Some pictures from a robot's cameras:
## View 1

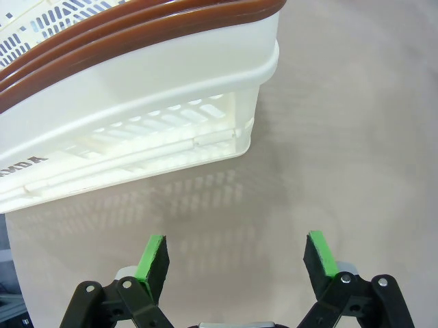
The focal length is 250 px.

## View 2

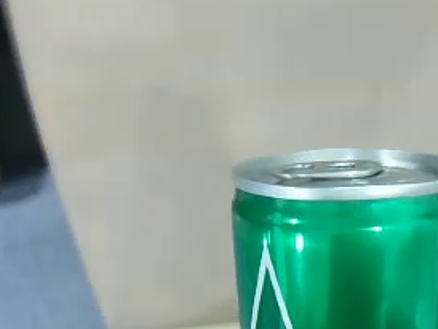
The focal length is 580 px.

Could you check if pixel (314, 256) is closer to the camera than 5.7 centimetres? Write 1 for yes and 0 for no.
0
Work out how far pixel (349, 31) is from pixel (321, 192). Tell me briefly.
They're about 31.8 centimetres apart.
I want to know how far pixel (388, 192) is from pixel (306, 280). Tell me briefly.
Somewhere around 2.3 centimetres.
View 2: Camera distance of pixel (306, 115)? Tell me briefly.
Roughly 41.9 centimetres from the viewpoint.
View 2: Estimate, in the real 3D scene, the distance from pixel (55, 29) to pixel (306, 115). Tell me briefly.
Just about 22.4 centimetres.
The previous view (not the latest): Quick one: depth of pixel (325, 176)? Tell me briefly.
24.5 centimetres, roughly.
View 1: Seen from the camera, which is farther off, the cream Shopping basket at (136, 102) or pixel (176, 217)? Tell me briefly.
That's pixel (176, 217).
